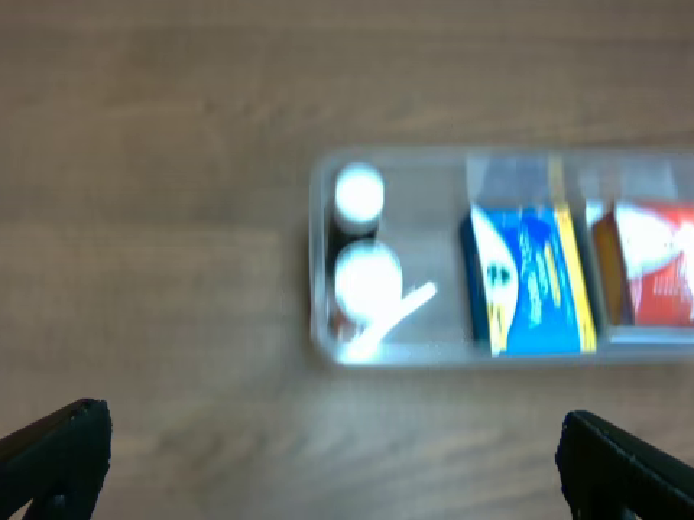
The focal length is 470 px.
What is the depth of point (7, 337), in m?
0.346
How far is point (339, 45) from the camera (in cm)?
44.8
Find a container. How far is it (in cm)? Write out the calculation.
Position in the image: (441, 179)
Opposite edges: (551, 150), (551, 363)
Apparent span = 363 - 150 = 213 px
Real span ≈ 15.0 cm
Distance = focal length · real span / apparent span = 470 · 15.0 / 213 = 33.1 cm
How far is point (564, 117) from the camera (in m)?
0.441
